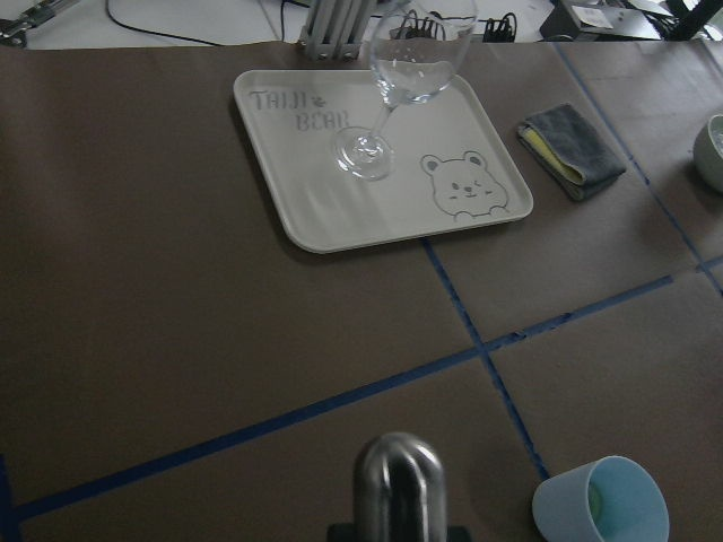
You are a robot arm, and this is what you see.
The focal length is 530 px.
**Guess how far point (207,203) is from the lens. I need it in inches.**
18.9

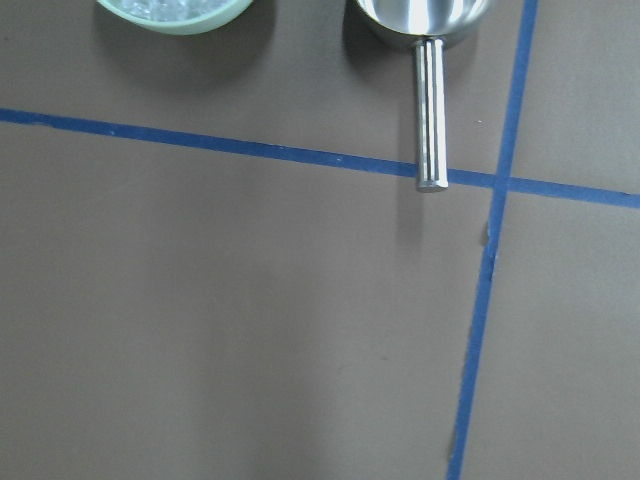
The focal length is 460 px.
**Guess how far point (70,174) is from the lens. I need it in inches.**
13.7

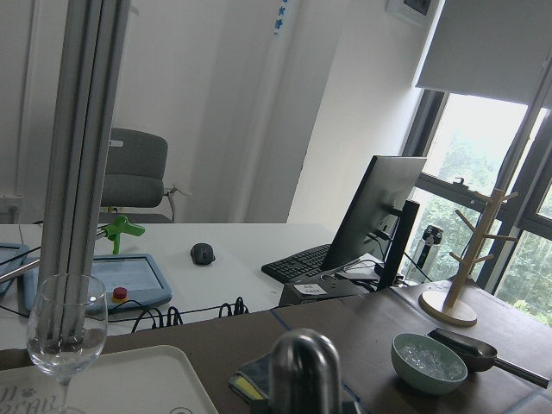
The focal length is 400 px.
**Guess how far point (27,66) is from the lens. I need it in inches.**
82.3

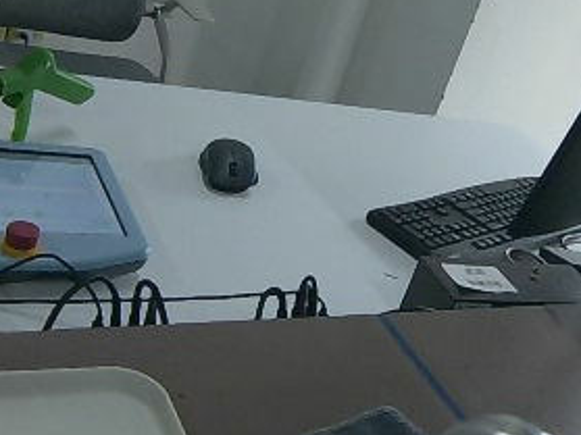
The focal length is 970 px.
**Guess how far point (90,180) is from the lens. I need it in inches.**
43.0

